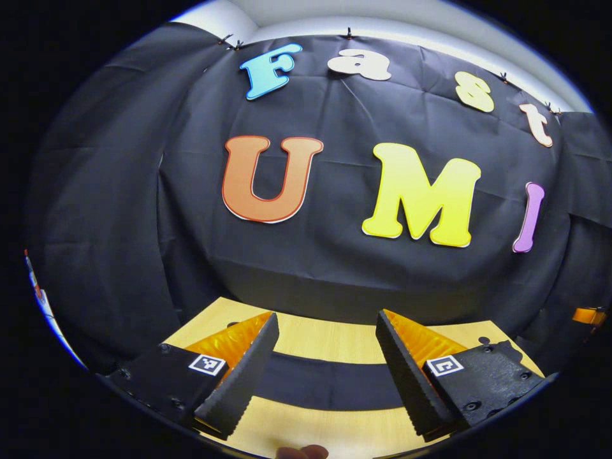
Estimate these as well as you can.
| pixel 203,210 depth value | 64.2 centimetres |
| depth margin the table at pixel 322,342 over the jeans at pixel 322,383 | 17.7 centimetres |
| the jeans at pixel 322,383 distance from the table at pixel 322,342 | 17.9 centimetres |
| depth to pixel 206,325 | 50.8 centimetres |
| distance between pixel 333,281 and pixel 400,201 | 33.2 centimetres |
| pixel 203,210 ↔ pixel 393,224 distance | 61.5 centimetres |
